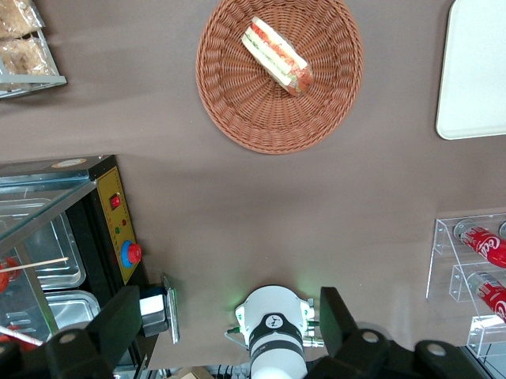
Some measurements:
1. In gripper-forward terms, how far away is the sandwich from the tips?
about 36.9 centimetres
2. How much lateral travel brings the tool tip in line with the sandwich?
right 4.3 centimetres
